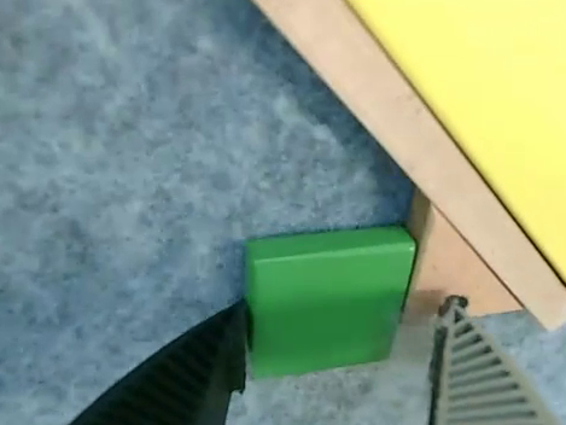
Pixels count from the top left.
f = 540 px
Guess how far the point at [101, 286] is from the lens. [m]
0.112
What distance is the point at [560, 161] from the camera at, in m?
0.105
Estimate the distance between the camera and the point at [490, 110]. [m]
0.095
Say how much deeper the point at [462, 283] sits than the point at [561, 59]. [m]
0.030
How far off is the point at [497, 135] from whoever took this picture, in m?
0.099
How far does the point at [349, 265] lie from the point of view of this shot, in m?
0.111
